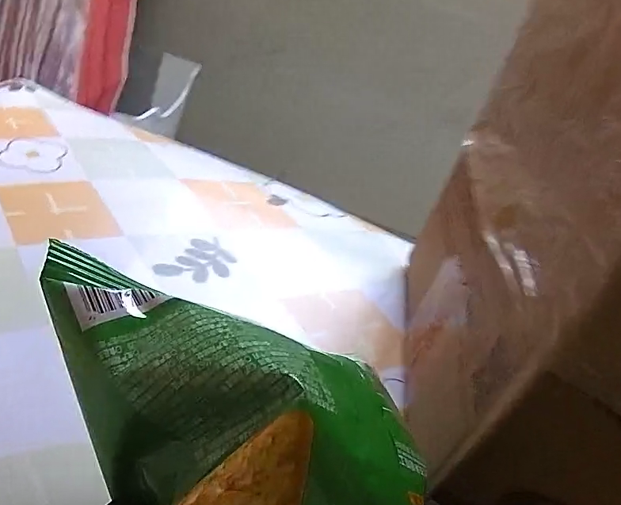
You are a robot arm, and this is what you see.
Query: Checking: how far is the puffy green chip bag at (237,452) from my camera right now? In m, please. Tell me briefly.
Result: The puffy green chip bag at (237,452) has a depth from the camera of 0.104 meters.
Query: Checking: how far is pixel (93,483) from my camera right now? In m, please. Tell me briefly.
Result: Pixel (93,483) has a depth from the camera of 0.170 meters.
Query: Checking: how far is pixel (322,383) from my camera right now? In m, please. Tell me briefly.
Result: Pixel (322,383) has a depth from the camera of 0.116 meters.
